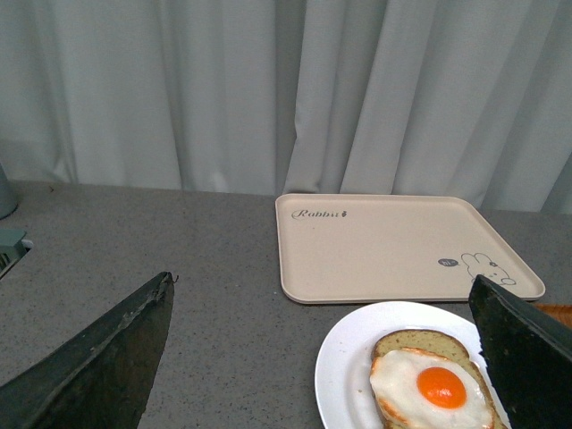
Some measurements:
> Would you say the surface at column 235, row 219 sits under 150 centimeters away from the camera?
yes
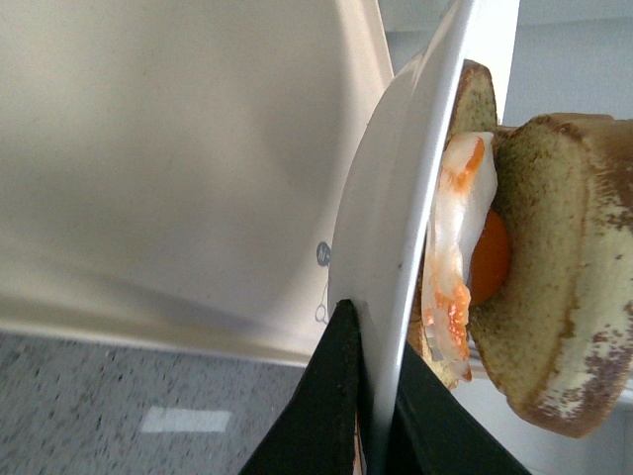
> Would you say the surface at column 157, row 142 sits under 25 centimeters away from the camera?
yes
